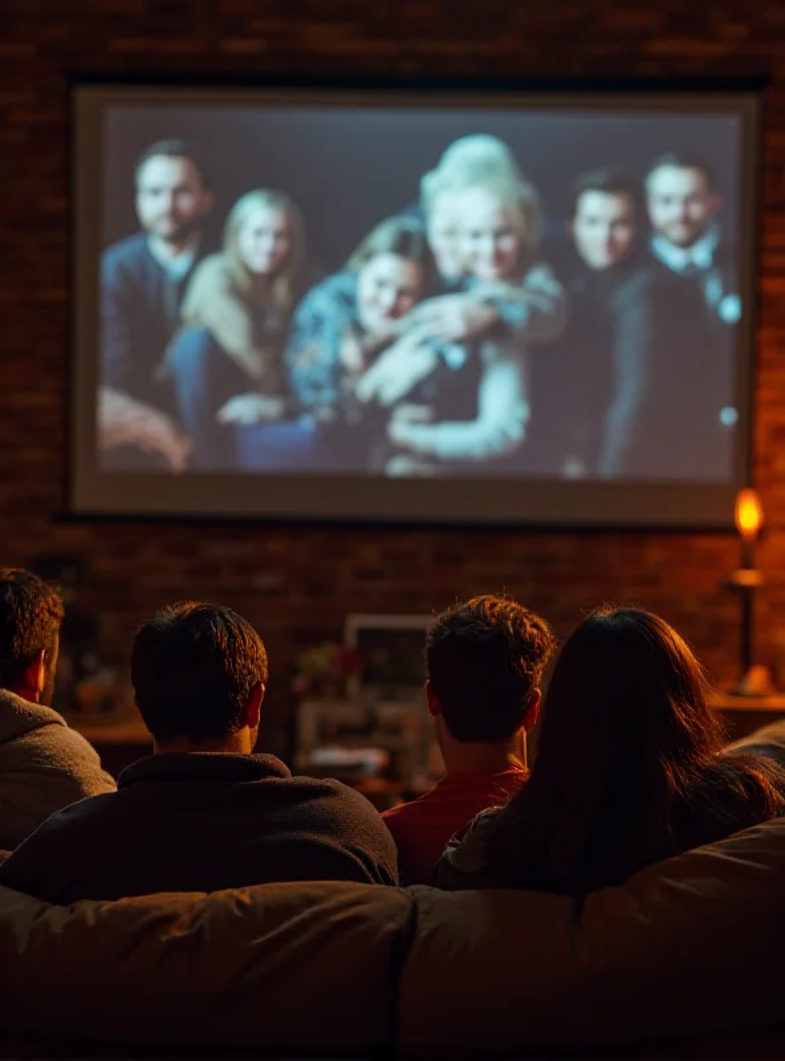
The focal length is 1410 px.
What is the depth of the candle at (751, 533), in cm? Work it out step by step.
Opposite edges: (749, 487), (749, 569)
True size: about 26.5 cm
Size in the image = 569 - 487 = 82 px
Depth = focal length * true size / size in the image = 1410 * 26.5 / 82 = 455.7 cm
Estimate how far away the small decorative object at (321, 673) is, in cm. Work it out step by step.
Opposite edges: (295, 669), (360, 669)
True size: about 21.7 cm
Size in the image = 360 - 295 = 65 px
Depth = focal length * true size / size in the image = 1410 * 21.7 / 65 = 470.7 cm
